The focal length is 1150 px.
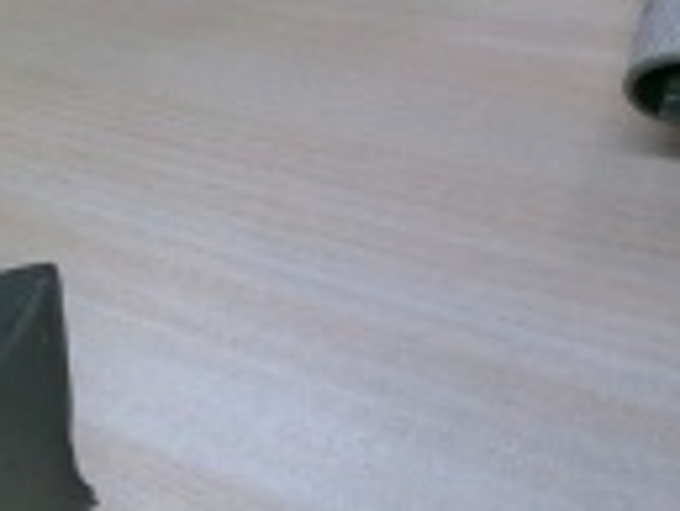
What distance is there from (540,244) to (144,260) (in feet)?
0.211

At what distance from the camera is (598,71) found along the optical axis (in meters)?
0.177

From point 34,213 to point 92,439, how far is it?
0.047 meters

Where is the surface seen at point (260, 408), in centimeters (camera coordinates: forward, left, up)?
(16.6, 1.1, -2.2)

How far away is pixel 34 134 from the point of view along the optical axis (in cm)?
21.0

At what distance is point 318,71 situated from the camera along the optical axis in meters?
0.196

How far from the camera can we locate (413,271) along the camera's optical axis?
0.170 meters

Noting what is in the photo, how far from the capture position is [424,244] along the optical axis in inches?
6.74

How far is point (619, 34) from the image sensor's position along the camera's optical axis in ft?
0.590

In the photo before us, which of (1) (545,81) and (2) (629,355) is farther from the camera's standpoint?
(1) (545,81)

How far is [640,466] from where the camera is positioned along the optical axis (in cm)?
14.4

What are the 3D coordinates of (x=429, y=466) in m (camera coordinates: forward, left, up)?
(0.153, -0.012, -0.028)

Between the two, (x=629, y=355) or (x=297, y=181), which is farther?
(x=297, y=181)

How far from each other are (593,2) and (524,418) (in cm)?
7.3

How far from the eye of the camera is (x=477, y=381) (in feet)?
0.516

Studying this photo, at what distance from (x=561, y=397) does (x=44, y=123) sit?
0.111 m

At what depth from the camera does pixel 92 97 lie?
0.211 meters

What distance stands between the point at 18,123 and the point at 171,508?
0.086 m

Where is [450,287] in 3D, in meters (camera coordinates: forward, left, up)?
(0.166, -0.016, -0.005)

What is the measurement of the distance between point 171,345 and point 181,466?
2.0 centimetres
